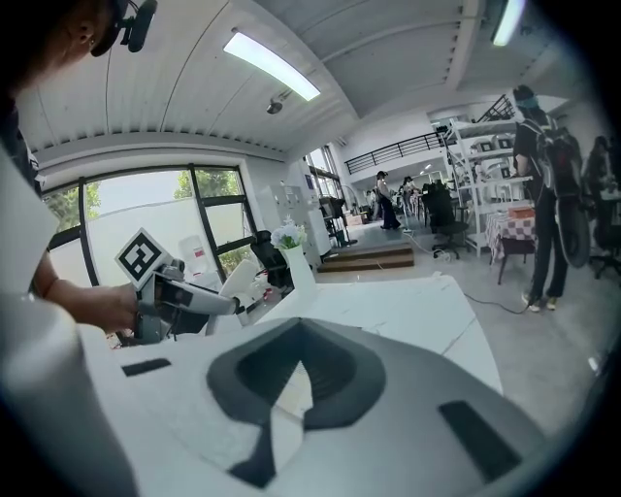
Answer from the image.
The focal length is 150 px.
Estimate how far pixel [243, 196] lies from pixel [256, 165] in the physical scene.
2 ft
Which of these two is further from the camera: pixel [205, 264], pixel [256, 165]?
pixel [256, 165]
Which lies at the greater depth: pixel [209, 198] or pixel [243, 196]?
pixel [243, 196]
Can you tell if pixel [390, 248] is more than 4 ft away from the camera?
yes
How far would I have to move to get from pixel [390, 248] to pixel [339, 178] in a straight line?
12 ft
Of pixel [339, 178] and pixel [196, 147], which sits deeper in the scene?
pixel [339, 178]
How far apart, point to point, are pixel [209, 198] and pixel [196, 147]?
3 ft
